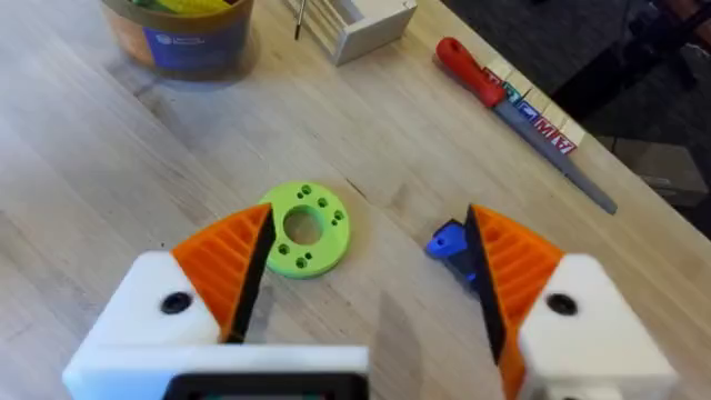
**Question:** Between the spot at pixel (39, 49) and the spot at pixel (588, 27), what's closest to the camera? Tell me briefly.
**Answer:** The spot at pixel (39, 49), by the look of it.

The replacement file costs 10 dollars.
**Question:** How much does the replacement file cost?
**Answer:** It costs 10 dollars.

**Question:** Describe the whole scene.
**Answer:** A gripper with orange and white fingers is open above a light wooden table. On the table are a lime-green ring-shaped disc with holes, a small blue and dark object, a file with a red handle, a row of small blocks with colored markings, a white rack and a round container with yellow and green things in it. A dark floor is visible past the edge of the table.

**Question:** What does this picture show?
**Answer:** It shows a robot-style gripper over a wooden tabletop with a few tools and colorful objects on it.

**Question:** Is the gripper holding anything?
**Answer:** No, the gripper is open and doesn't appear to be holding anything.

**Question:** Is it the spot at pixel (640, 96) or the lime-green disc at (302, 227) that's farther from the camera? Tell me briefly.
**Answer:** I'd go with the spot at pixel (640, 96).

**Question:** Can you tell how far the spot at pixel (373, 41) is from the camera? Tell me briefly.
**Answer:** Its depth is about 47.9 cm.

